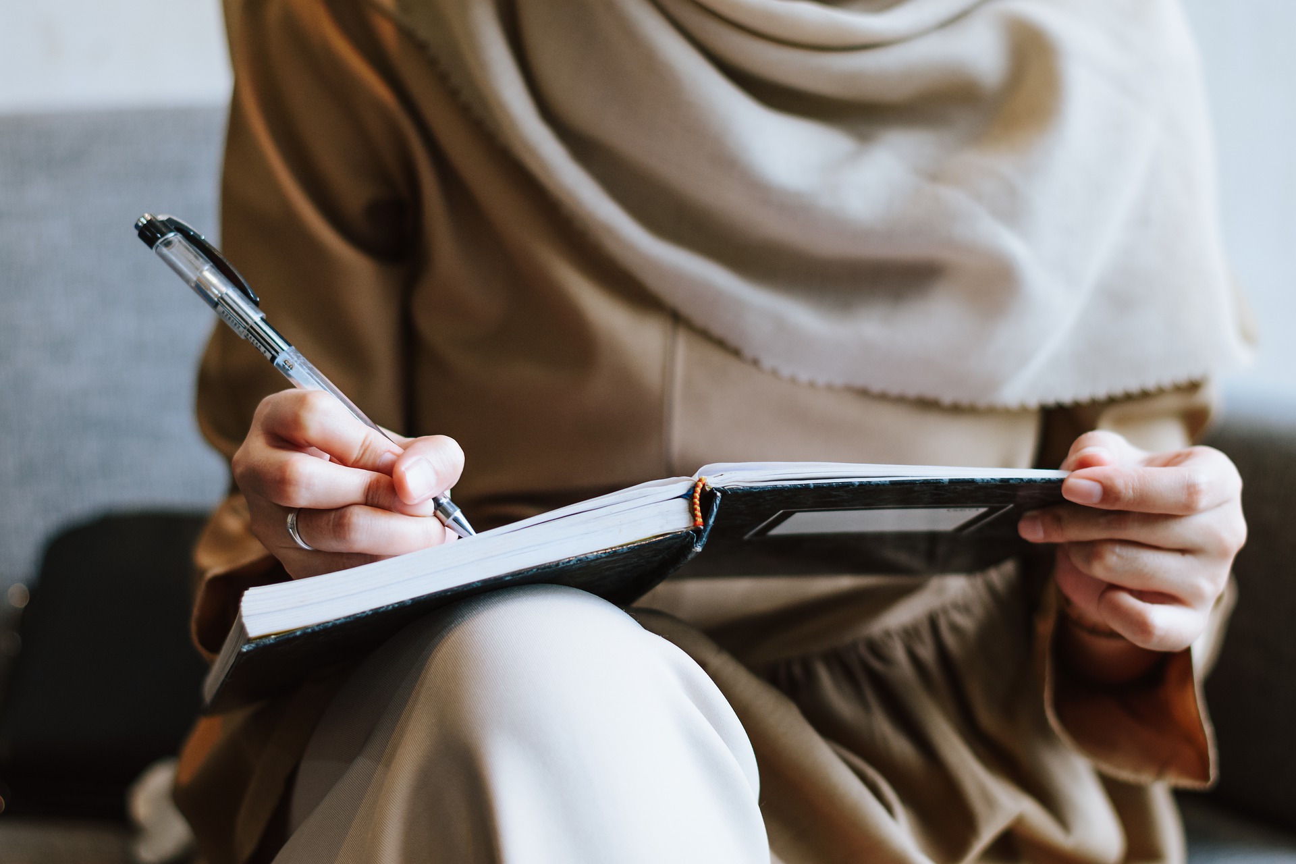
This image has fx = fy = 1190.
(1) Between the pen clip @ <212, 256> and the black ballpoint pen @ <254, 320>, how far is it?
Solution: 0.023 meters
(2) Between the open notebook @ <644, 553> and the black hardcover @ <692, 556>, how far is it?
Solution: 0.041 meters
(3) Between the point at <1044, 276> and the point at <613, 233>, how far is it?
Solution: 0.185 meters
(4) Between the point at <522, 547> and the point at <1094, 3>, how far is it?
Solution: 0.392 meters
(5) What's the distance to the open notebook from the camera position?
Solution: 0.337 meters
